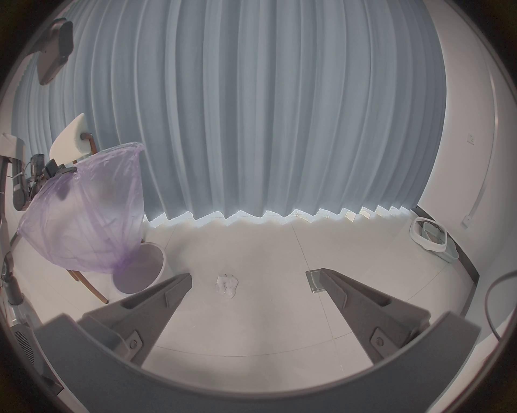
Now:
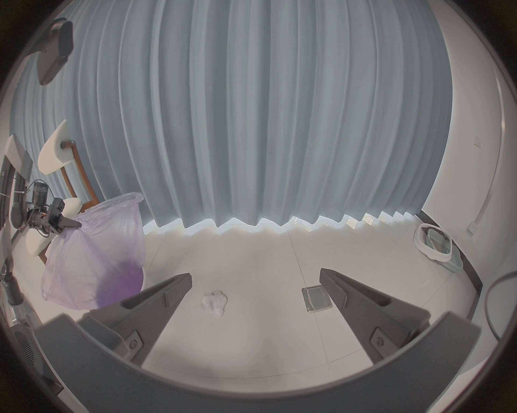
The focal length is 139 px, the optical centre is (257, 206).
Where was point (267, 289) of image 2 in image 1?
[274, 273]
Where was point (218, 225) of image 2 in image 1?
[226, 217]
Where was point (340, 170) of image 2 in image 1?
[338, 166]
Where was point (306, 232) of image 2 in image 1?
[307, 223]
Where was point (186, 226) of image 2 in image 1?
[195, 218]
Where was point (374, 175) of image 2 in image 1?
[369, 171]
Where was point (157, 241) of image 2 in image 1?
[168, 233]
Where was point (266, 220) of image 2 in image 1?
[270, 212]
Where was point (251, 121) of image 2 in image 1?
[259, 122]
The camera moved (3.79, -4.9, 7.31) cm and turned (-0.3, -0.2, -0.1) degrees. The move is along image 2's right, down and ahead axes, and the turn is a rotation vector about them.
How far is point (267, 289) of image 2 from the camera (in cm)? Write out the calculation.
In image 1: (274, 273)
Lens distortion: too large to triangulate
Estimated depth: about 55.5 cm
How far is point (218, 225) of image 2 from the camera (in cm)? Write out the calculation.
In image 1: (226, 217)
Lens distortion: small
Corrected for the turn = (226, 217) rotated by (0.3, 0.2, 0.1) degrees = (227, 216)
Disparity in x = 227 - 218 = 9 px, too small to triangulate
Estimated depth: about 84.4 cm
